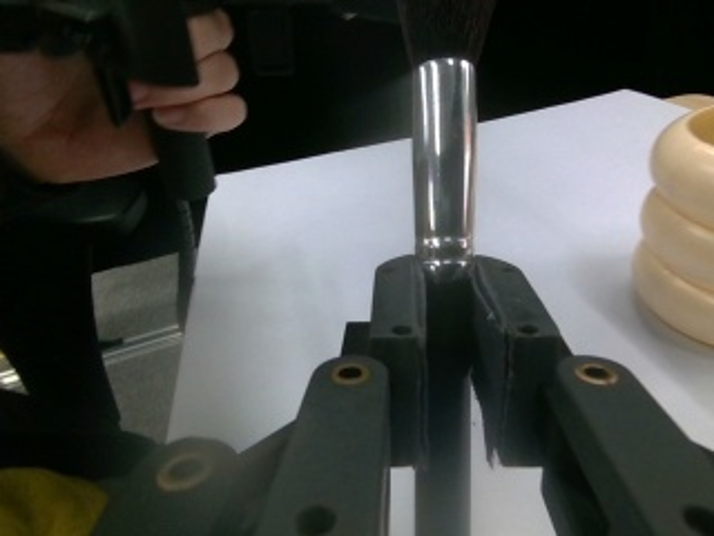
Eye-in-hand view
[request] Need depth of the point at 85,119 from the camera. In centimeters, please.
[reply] 21.9 cm
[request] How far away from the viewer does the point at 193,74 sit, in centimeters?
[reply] 11.8 cm
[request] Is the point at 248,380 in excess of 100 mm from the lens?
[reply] yes
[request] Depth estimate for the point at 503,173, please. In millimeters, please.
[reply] 426 mm
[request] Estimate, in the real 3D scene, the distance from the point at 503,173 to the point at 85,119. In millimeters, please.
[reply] 324 mm
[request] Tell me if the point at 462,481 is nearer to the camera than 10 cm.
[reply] yes
